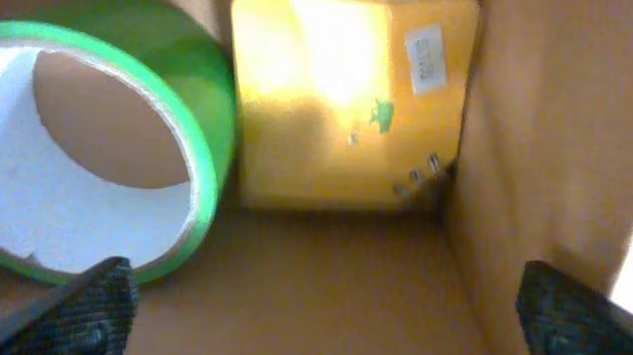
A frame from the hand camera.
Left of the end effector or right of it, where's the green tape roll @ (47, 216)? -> left
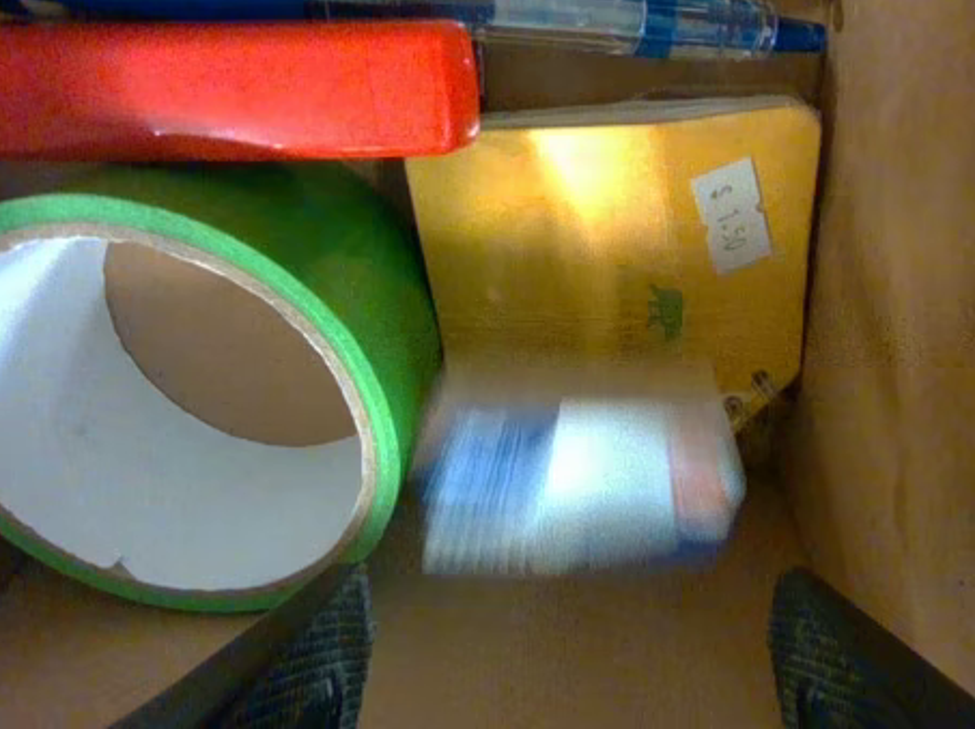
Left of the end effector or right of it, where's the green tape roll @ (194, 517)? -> left
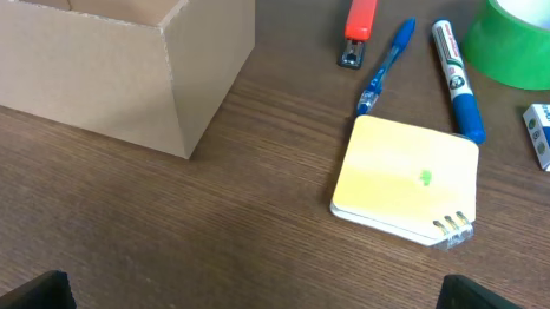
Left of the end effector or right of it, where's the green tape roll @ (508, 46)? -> right
